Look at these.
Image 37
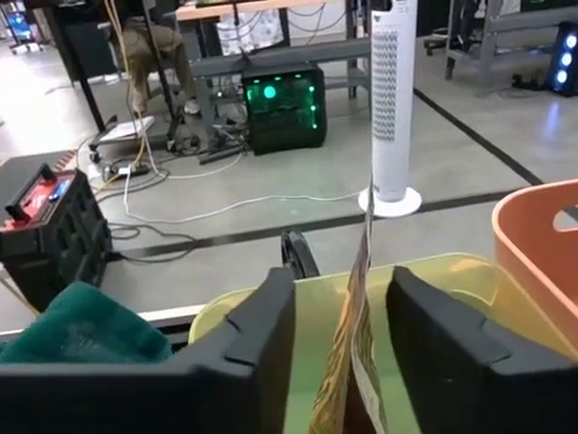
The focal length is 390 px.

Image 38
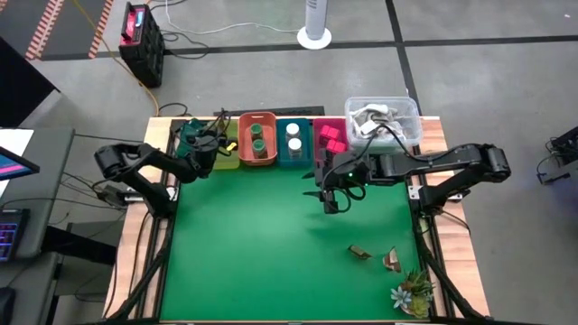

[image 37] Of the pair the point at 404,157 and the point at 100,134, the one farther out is the point at 100,134.
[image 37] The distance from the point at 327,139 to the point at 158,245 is 1.38 m.
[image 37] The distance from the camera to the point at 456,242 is 1.63 m.
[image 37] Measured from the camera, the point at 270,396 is 0.07 m away.
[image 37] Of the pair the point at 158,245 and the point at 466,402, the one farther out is the point at 158,245.
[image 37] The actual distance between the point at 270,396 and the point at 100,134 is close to 3.14 m.
